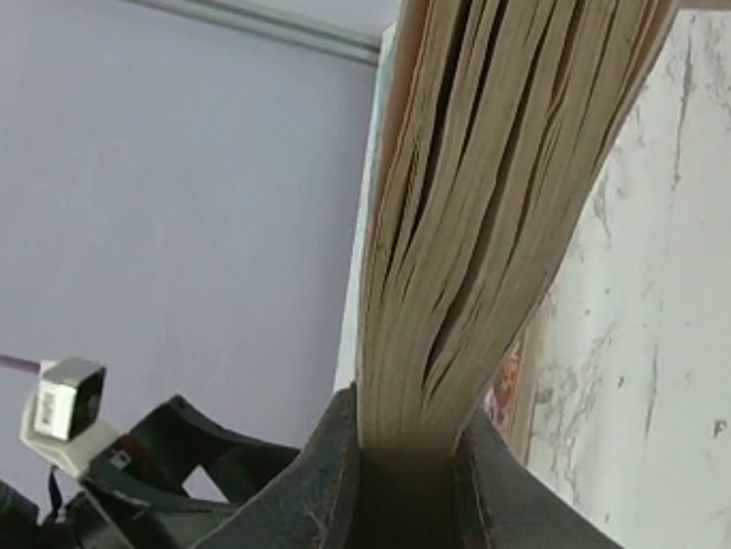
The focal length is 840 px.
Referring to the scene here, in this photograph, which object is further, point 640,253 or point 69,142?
point 69,142

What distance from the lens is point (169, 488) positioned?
0.544 m

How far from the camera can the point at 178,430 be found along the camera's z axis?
0.574 metres

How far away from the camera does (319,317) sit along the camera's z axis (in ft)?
3.459

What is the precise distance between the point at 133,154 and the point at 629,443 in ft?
2.332

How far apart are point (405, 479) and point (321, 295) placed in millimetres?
947

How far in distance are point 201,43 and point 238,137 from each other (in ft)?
0.386

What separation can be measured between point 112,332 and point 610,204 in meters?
0.645

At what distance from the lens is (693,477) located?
1.345 feet

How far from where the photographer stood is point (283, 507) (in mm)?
94

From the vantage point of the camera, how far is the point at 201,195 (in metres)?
1.013

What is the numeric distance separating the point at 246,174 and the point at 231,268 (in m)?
0.116

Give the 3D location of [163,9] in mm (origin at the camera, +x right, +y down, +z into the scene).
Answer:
(-235, -310, 1000)

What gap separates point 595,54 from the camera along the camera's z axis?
0.091m

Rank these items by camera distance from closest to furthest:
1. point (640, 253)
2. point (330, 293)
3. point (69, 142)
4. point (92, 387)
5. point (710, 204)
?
point (710, 204) < point (640, 253) < point (92, 387) < point (69, 142) < point (330, 293)

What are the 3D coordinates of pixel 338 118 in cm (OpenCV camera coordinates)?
(-3.2, -19.7, 107.0)

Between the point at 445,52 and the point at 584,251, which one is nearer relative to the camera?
the point at 445,52

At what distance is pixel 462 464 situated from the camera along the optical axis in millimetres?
109

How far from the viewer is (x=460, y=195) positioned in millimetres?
97

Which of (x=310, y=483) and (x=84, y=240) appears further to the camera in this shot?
(x=84, y=240)

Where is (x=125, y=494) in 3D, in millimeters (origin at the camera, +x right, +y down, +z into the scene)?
(-135, 124, 477)

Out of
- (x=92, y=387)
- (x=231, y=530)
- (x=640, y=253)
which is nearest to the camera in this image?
(x=231, y=530)

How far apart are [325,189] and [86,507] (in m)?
0.607
